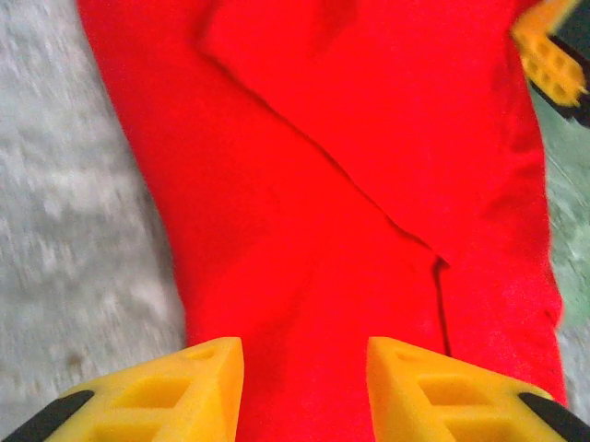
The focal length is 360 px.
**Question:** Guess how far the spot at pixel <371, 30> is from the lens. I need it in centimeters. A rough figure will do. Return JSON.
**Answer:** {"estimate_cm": 17}

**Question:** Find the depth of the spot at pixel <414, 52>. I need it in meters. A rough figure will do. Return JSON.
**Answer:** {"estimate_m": 0.19}

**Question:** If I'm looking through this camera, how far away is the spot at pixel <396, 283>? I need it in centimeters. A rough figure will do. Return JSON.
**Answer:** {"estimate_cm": 17}

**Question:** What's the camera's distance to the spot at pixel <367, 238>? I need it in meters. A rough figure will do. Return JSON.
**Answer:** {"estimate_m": 0.17}

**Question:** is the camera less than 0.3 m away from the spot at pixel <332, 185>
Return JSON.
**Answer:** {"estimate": true}

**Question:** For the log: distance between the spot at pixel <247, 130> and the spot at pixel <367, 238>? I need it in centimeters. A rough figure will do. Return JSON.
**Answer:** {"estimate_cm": 7}

